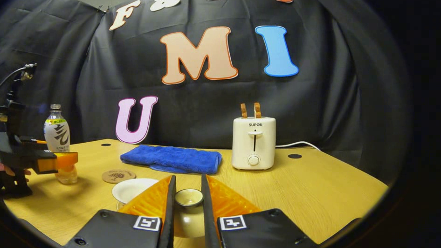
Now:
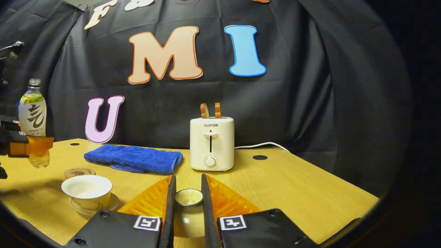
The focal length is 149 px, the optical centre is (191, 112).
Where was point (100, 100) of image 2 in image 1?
[132, 100]
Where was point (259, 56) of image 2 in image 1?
[291, 56]
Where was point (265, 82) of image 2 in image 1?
[298, 82]
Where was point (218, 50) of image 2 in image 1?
[251, 50]
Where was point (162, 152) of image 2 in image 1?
[203, 152]
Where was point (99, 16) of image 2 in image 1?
[124, 17]
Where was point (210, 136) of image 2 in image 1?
[255, 136]
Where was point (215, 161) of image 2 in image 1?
[258, 159]
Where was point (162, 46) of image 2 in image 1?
[195, 46]
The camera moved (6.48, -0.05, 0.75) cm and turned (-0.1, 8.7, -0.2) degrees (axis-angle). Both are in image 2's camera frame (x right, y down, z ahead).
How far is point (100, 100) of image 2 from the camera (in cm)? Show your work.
Match in image 1: (132, 100)
Lens distortion: too large to triangulate
Depth ≈ 75.9 cm
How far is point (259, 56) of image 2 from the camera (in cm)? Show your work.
Match in image 1: (291, 56)
Lens distortion: too large to triangulate
Depth ≈ 57.8 cm
